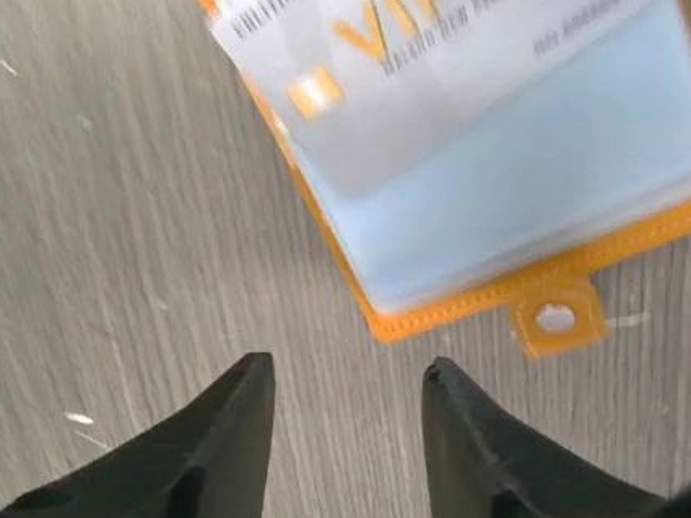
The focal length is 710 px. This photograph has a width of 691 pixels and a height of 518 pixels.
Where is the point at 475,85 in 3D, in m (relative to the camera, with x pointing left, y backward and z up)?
(-0.030, -0.165, 0.040)

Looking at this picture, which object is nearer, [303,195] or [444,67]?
[444,67]

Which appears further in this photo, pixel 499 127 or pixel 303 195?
pixel 303 195

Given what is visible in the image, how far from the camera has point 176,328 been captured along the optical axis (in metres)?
0.213

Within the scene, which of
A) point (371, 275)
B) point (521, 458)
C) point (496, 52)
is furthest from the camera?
point (371, 275)

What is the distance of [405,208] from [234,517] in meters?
0.097

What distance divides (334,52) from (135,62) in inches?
2.17

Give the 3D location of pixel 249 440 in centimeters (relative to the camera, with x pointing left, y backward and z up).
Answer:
(1.5, -11.3, -3.0)

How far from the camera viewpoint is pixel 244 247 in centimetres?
20.1

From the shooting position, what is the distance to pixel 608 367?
0.204 m

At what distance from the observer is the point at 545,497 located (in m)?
0.072

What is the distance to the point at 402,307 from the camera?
0.190 m

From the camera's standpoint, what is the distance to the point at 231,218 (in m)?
0.198

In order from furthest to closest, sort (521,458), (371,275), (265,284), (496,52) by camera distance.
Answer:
(265,284) → (371,275) → (496,52) → (521,458)

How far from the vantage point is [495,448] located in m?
0.091

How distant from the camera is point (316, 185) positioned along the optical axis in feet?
0.586

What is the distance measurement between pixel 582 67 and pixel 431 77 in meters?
0.034

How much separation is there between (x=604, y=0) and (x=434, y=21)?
3.7cm

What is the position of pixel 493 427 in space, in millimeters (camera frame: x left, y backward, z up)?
(-21, -99, -24)

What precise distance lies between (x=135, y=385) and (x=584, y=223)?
143mm

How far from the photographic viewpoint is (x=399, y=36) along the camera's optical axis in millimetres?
163

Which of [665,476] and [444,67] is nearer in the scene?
[444,67]

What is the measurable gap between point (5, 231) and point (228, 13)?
0.096 meters
